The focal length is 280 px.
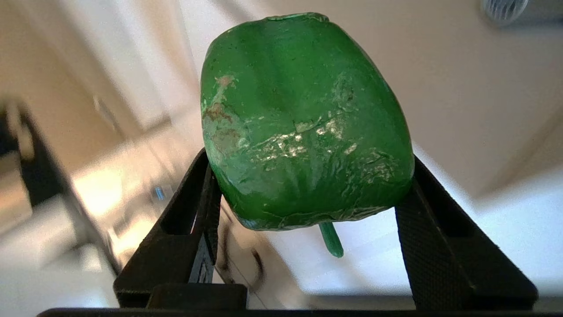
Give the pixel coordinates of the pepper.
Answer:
[303,123]

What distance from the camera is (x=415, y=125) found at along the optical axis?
246 mm

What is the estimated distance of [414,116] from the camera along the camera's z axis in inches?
9.84
